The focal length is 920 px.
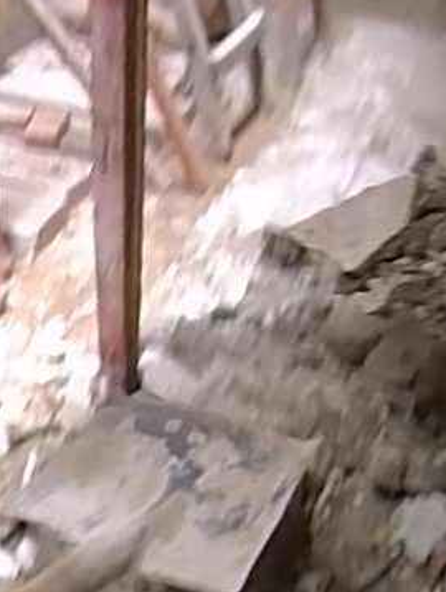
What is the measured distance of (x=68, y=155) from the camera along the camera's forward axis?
220.8cm

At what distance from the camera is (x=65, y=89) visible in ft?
8.190

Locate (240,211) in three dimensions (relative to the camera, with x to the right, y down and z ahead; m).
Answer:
(0.040, -0.203, 2.265)

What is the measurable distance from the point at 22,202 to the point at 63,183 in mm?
108

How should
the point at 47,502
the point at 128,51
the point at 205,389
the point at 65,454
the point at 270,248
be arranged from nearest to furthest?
the point at 47,502
the point at 65,454
the point at 128,51
the point at 205,389
the point at 270,248

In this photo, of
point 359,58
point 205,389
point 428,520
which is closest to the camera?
point 428,520

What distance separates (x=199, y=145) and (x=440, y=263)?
1345mm

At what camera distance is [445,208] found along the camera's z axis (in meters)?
1.134

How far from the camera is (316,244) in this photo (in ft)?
3.801

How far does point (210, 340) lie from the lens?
1.578 metres

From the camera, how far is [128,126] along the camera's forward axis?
1.271m

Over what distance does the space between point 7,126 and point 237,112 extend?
25.59 inches

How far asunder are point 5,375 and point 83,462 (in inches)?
28.88

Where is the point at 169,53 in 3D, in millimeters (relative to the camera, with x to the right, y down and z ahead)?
(-160, -704, 2717)

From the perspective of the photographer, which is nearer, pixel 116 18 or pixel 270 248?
pixel 116 18

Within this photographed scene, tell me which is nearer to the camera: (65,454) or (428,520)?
(65,454)

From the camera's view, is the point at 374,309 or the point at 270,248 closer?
the point at 374,309

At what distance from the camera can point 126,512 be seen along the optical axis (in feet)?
2.803

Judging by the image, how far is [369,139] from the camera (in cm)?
254.2

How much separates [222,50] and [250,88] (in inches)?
11.92

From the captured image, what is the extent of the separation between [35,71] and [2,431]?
1.476 meters

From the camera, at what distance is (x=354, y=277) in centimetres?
116.4

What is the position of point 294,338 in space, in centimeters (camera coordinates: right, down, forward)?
(11.9, 7.3, 155.1)
